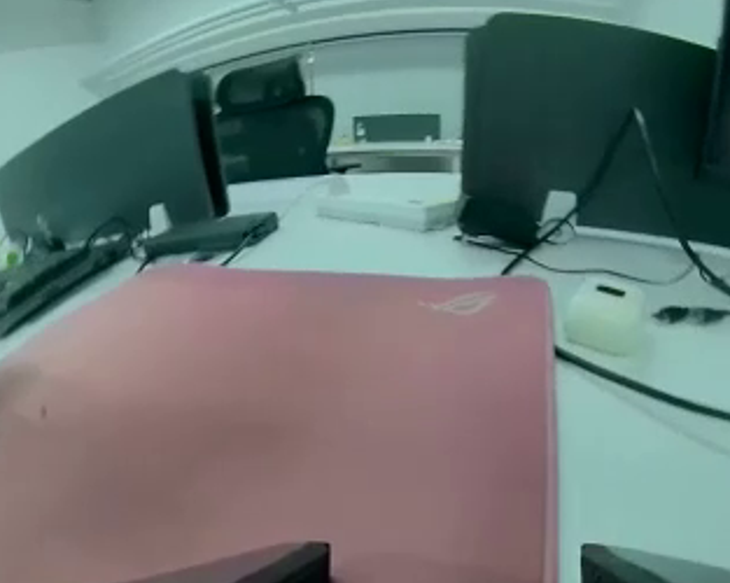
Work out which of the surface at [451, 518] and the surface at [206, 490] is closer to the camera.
The nearer one is the surface at [451, 518].

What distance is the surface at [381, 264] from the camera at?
Approximately 363 millimetres.

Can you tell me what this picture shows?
A pink mat lies on a white desk in an office, with dark partitions or screens, black cables, a small white block-like object and a black office chair around it, and two dark gripper tips at the bottom edge.

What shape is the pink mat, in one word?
Rectangular

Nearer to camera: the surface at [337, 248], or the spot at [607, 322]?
It looks like the spot at [607, 322] is nearer.

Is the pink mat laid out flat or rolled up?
The pink mat is laid out flat on the table.

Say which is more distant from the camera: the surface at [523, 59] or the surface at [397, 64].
The surface at [397, 64].

